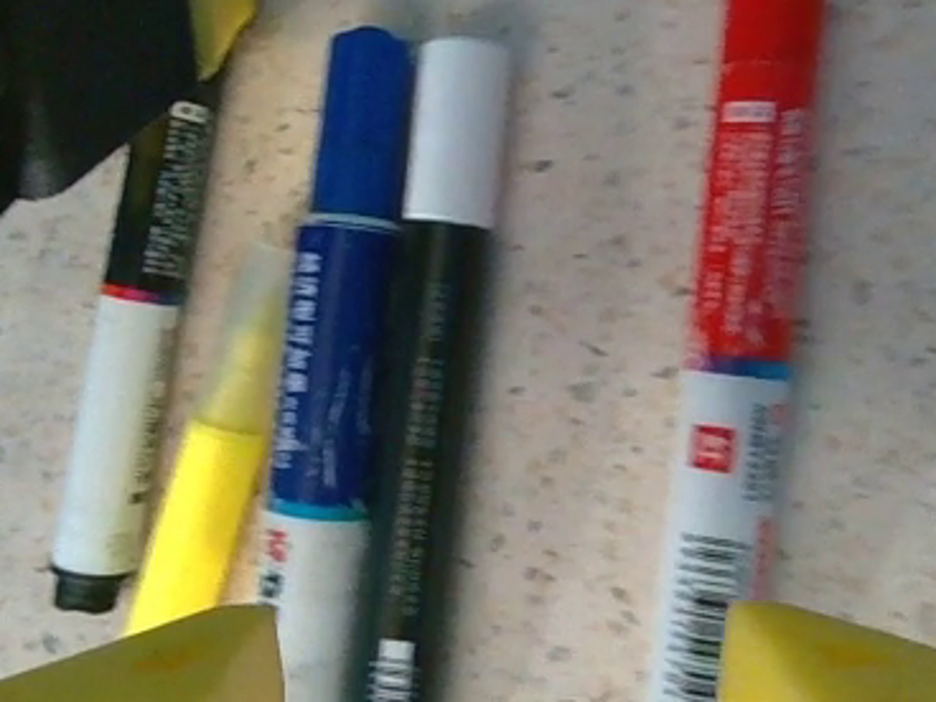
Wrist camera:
<question>To drag the blue pen located at 319,489 away from the centre of the photo, which way should it be pulled, left or right?</question>
<answer>left</answer>
<question>Suppose a camera move to centre the blue pen located at 319,489 is too small. Which side of centre will the blue pen located at 319,489 still be on, left or right?</question>
<answer>left</answer>
<question>Where would the yellow pen located at 217,464 land, top or bottom, once the image is given a quarter-turn counterclockwise?</question>
<answer>bottom</answer>
